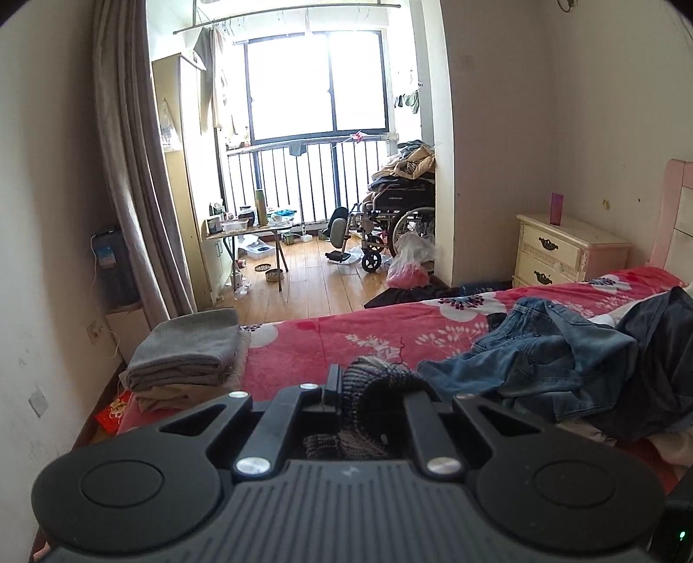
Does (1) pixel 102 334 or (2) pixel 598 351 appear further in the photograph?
(1) pixel 102 334

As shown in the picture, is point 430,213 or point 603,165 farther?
point 430,213

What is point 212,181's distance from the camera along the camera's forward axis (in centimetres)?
212.3

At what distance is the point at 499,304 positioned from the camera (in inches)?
31.64

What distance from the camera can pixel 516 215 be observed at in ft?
5.50

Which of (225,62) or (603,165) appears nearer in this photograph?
(603,165)

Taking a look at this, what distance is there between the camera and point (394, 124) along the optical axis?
285.5 cm

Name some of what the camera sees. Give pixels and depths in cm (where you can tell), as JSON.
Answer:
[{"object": "cream nightstand", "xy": [563, 247], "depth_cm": 126.7}, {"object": "red flowered bed", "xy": [329, 342], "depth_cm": 71.0}, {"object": "dark grey-and-black patterned garment", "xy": [381, 381]}]

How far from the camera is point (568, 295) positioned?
32.92 inches

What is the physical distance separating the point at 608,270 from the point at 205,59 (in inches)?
116.42

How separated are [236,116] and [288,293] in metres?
1.88

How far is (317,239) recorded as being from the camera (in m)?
3.09

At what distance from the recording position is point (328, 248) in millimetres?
2842

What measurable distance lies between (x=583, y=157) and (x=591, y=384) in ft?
5.30

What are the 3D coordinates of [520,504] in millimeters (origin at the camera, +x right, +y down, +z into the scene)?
(32, 39, 44)

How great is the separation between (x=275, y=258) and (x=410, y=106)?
1.75 m

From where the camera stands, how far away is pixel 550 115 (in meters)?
1.46

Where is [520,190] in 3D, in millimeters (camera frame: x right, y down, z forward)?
(994, -613, 1625)
